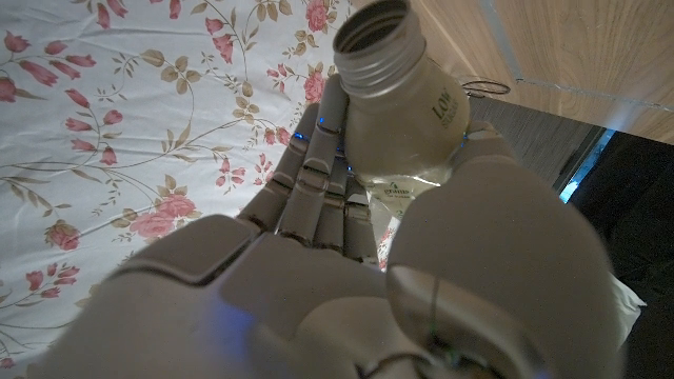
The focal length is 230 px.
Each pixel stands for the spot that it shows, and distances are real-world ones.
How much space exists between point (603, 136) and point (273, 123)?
171.1 cm

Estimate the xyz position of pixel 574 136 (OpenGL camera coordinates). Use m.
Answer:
(1.336, 0.303, -1.293)

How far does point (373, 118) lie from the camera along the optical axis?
0.370 feet

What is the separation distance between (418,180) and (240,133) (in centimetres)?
40.7

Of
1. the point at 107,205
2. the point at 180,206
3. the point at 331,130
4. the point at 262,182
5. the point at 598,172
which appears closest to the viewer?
the point at 331,130

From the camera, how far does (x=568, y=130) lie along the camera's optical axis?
130.3 cm

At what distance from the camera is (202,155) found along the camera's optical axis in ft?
1.371

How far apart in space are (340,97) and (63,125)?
393 millimetres

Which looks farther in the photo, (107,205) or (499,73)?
(499,73)

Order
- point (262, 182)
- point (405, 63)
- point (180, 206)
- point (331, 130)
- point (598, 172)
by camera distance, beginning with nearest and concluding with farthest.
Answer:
point (405, 63)
point (331, 130)
point (180, 206)
point (262, 182)
point (598, 172)

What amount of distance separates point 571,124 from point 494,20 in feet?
4.865

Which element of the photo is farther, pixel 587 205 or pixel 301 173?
pixel 587 205

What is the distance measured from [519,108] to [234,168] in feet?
5.582

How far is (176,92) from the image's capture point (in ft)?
1.167

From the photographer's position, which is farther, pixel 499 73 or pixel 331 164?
pixel 499 73

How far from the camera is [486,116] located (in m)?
1.564

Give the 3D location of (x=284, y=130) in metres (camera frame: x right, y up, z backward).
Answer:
(-0.103, 0.129, -0.495)

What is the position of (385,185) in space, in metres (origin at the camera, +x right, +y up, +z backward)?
(0.027, 0.005, -0.121)

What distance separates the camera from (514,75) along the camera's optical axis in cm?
44.4

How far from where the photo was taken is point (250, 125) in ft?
1.467

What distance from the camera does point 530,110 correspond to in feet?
4.558

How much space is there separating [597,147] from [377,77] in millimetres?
1811

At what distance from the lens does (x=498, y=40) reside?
350 mm
